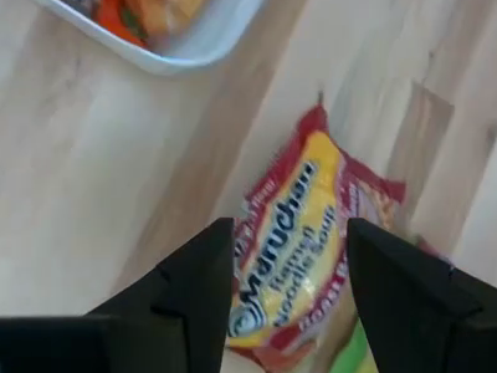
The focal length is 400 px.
The axial distance from the jaws to the red packet at column 296, row 255 is 8 cm.
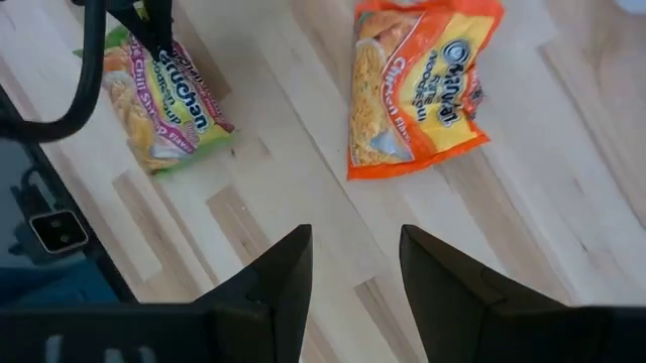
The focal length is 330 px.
The axial distance from the jaws to the orange packet is 16 cm.
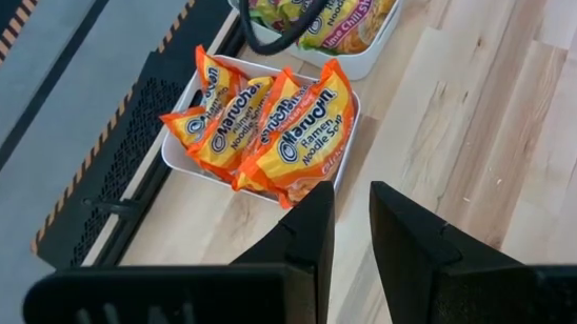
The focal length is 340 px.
The axial distance from the jaws to the orange packets at column 279, row 129 is 20 cm.
